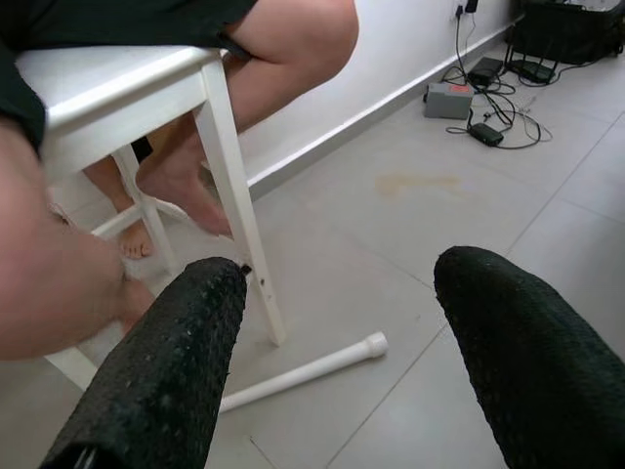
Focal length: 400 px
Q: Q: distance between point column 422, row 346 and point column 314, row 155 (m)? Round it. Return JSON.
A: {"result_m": 0.72}
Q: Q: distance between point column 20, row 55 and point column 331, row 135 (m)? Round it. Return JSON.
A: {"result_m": 0.99}
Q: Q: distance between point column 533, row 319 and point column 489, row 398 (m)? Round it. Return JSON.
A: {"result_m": 0.02}
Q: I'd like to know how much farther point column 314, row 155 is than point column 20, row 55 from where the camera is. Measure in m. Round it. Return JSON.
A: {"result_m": 0.88}
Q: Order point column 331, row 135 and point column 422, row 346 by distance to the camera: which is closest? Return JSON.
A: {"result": "point column 422, row 346"}
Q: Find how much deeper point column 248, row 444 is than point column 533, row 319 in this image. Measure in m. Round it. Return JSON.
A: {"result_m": 0.70}
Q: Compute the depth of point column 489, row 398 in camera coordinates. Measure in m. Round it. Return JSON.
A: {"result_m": 0.08}
